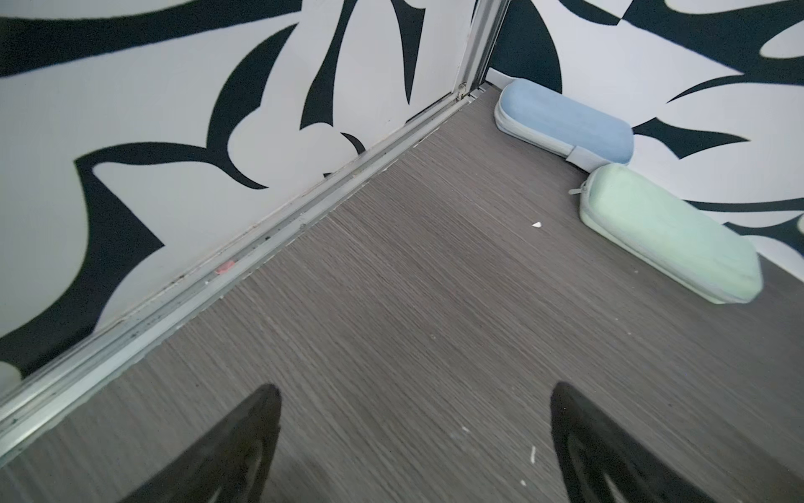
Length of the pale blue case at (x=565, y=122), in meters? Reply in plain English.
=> It comes to about 0.173 m.
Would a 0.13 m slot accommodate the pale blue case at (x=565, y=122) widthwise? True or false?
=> True
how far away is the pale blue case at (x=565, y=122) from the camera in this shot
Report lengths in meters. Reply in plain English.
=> Close to 0.351 m.
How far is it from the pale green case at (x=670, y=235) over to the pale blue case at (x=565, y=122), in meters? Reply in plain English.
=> It's about 0.165 m.
